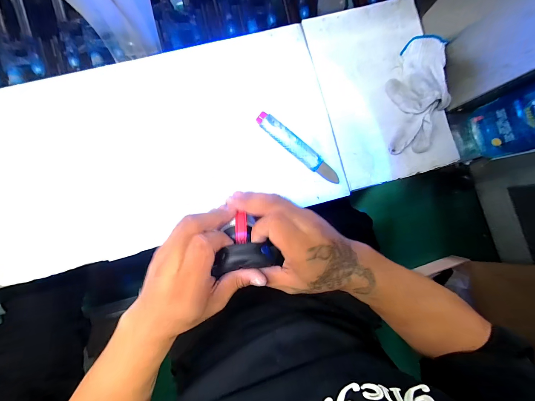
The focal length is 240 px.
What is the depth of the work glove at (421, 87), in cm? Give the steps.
Opposite edges: (414, 37), (420, 153)
Physical span across the view: about 18.7 cm
Span in pixels = sqrt((420 - 414)^2 + (153 - 37)^2) = 116 px
Distance from the camera = focal length * physical span / span in pixels = 240 * 18.7 / 116 = 38.7 cm
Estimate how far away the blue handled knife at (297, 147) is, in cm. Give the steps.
Opposite edges: (259, 115), (339, 182)
Physical span across the view: about 16.8 cm
Span in pixels = sqrt((339 - 259)^2 + (182 - 115)^2) = 104 px
Distance from the camera = focal length * physical span / span in pixels = 240 * 16.8 / 104 = 38.8 cm
